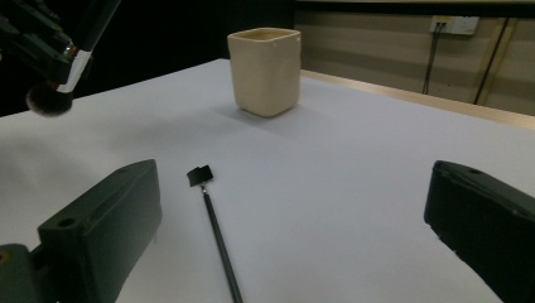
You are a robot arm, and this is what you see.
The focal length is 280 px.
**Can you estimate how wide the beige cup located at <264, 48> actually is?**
9.5 centimetres

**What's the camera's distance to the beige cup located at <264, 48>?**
33.9 centimetres

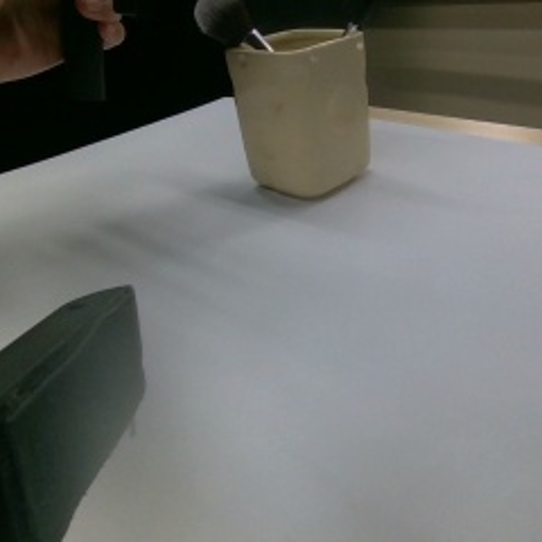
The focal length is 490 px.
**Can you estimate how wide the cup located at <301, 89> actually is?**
9.5 centimetres

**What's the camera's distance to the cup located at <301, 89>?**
32.5 centimetres

